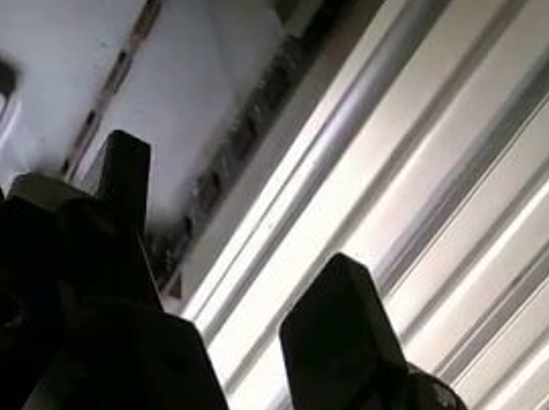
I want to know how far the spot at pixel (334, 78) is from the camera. 20.4 cm.
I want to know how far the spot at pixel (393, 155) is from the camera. 23.2 cm.
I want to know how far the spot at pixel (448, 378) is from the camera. 26.9 cm.
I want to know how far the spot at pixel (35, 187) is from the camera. 12.2 cm.
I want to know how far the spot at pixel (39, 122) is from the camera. 21.1 cm.
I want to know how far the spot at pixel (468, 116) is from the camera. 23.0 cm.
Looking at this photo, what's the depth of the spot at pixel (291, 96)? 19.4 cm.
